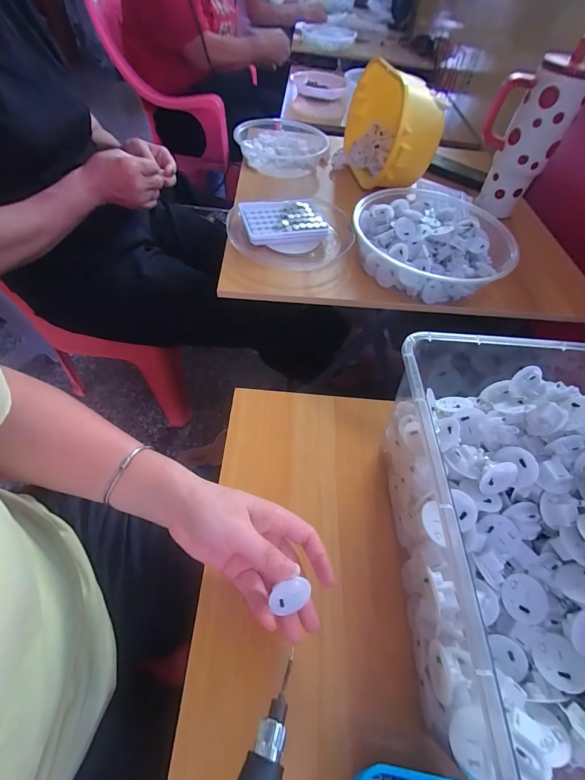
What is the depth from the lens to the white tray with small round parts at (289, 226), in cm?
53.4
